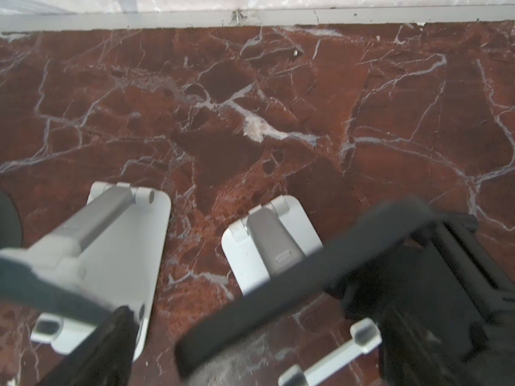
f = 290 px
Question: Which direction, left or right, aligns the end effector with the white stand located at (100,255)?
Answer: left

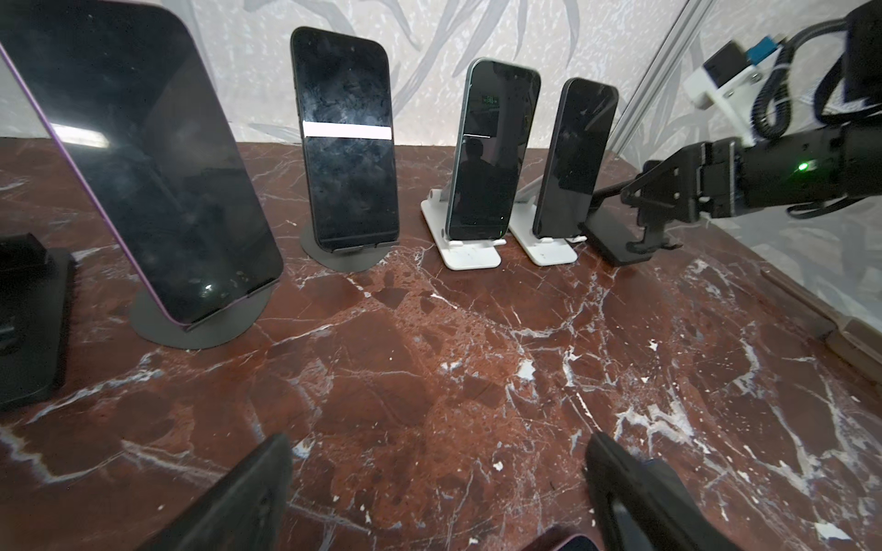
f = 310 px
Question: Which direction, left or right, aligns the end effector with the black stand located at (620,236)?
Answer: right

